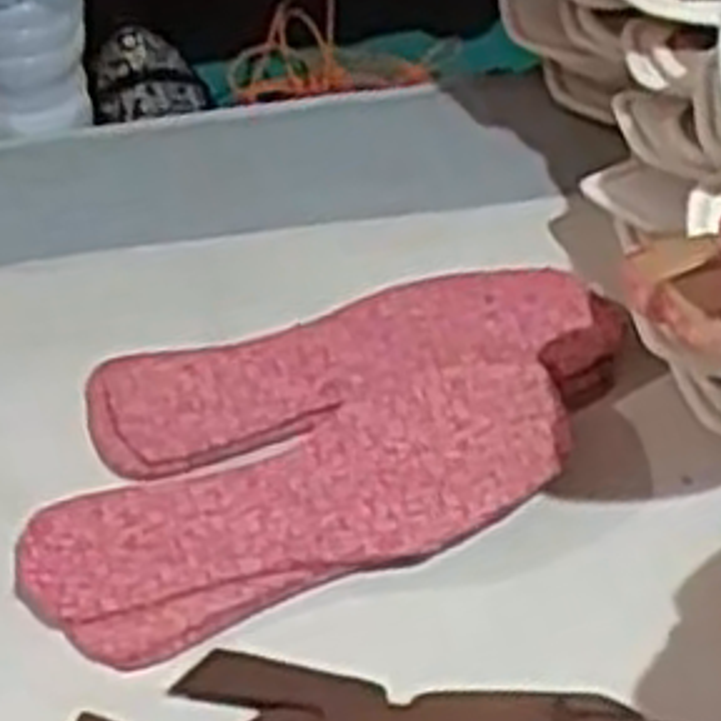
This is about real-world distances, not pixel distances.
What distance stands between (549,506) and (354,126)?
0.976 feet

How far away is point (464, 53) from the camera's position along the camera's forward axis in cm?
122.2

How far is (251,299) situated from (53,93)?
21.5 cm

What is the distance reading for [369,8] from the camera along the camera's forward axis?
1177mm

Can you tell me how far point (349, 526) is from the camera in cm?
70.1

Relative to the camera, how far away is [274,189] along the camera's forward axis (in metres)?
0.88

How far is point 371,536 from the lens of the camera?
2.300ft

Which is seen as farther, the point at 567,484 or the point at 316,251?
the point at 316,251

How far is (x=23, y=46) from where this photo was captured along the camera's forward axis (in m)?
0.94

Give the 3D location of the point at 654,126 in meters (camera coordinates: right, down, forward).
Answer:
(0.145, -0.116, 0.819)

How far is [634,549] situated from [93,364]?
0.27m

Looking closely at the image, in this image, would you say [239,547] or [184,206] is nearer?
[239,547]

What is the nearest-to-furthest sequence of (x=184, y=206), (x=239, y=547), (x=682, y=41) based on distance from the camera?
(x=239, y=547) < (x=682, y=41) < (x=184, y=206)

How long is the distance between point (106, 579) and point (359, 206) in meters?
0.29

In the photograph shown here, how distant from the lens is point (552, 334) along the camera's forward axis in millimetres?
798

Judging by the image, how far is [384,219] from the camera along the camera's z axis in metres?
0.89

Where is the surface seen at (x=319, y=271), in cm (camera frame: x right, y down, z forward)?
(-2.1, -4.6, 84.8)

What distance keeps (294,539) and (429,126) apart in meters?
0.34

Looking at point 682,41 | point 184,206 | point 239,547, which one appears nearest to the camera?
point 239,547

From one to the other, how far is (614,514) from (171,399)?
0.21 metres

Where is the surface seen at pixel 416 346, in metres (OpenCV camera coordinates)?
(0.026, -0.006, 0.779)

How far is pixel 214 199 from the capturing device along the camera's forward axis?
2.886 feet
